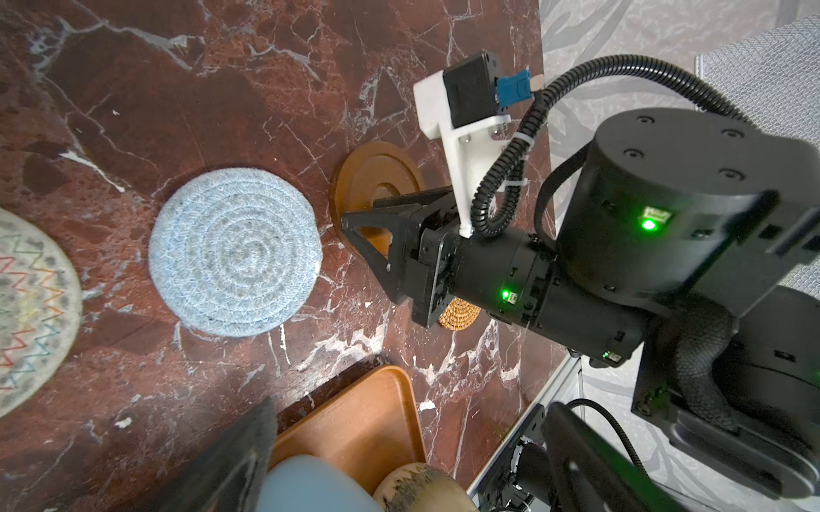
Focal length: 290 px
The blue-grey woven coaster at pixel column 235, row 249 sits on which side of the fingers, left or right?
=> left
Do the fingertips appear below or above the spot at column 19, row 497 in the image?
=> Above.
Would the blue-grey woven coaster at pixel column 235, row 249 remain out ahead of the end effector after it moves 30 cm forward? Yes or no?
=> No.
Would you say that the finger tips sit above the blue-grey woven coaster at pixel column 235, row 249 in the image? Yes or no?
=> No.
